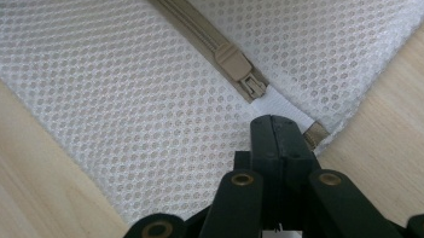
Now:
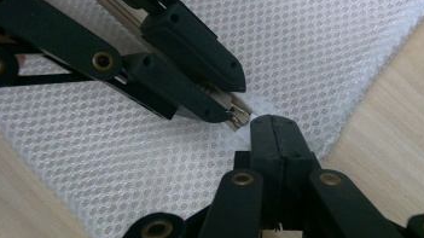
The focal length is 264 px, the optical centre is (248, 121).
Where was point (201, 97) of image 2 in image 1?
moved
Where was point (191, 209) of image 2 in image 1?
hidden
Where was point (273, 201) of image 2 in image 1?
on the gripper
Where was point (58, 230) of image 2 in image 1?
hidden
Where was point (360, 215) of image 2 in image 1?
on the gripper
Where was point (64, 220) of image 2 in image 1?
hidden
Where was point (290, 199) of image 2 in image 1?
on the gripper
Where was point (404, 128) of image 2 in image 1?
out of view
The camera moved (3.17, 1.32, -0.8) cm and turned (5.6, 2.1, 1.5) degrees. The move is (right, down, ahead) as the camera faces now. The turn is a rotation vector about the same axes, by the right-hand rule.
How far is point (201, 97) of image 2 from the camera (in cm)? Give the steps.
Match in image 1: it moved, so can't triangulate
Depth ~ 9.8 cm
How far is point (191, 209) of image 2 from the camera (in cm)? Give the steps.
Match in image 1: hidden, so can't triangulate
Depth ~ 9.7 cm
